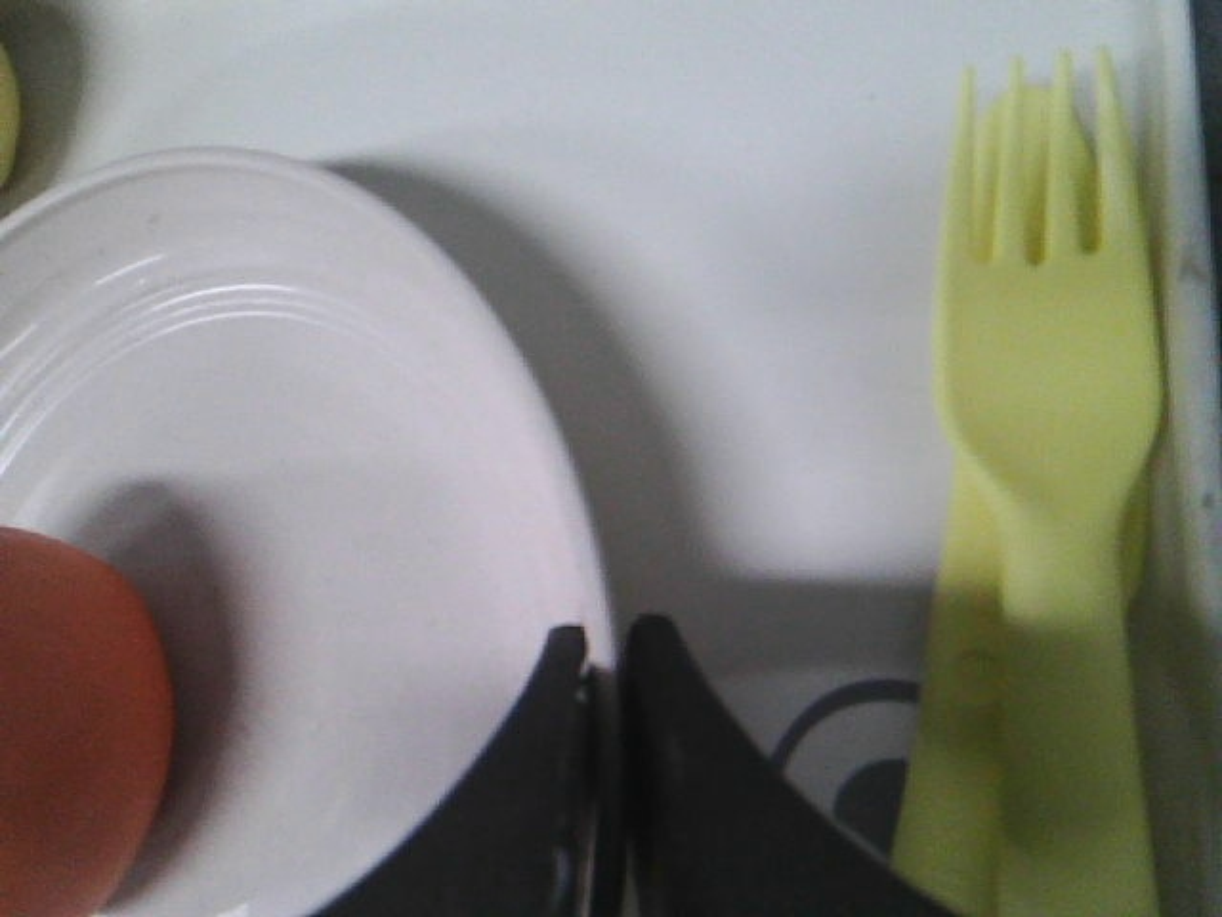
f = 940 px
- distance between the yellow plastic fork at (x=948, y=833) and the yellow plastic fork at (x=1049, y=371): 54 mm.
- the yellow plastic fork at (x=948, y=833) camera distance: 106 mm.
